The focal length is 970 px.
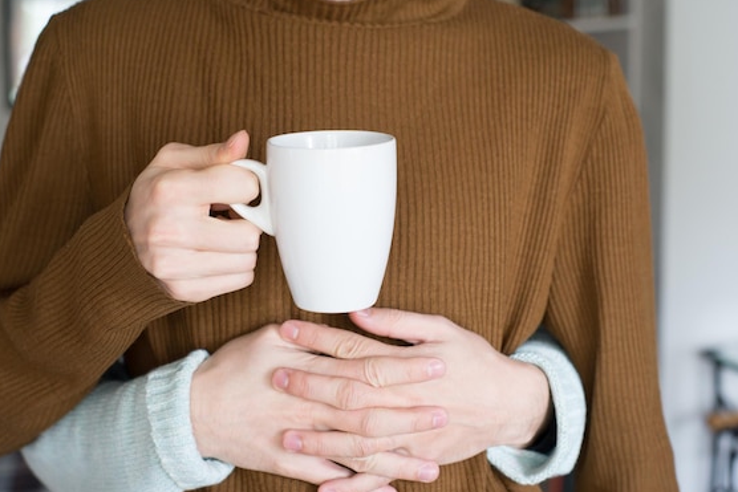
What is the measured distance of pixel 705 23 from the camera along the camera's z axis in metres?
2.51

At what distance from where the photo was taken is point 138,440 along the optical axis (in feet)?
2.71

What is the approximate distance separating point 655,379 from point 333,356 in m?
0.36

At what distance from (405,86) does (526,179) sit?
0.14 meters

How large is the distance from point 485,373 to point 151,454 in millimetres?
291

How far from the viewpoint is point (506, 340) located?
3.03 ft

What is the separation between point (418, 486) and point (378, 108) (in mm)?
337

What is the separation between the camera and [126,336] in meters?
0.78

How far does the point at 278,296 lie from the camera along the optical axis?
84 centimetres

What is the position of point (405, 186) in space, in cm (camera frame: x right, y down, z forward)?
(3, -5, 86)

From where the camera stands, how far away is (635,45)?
2.66 meters

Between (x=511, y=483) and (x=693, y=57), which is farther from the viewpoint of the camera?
(x=693, y=57)

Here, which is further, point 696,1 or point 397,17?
point 696,1

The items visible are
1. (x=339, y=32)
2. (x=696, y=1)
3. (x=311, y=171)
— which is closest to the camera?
(x=311, y=171)

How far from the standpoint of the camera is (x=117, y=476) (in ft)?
2.79

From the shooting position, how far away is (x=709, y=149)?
258 cm

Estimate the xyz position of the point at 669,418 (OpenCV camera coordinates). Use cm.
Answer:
(83, 48, 269)

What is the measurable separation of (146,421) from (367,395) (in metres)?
0.19

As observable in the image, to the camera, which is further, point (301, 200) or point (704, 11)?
point (704, 11)

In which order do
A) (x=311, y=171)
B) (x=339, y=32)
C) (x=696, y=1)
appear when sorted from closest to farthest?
(x=311, y=171)
(x=339, y=32)
(x=696, y=1)

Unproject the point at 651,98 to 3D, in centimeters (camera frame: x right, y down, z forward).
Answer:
(75, -39, 260)

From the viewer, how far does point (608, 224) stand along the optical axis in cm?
92

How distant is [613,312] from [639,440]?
130 millimetres
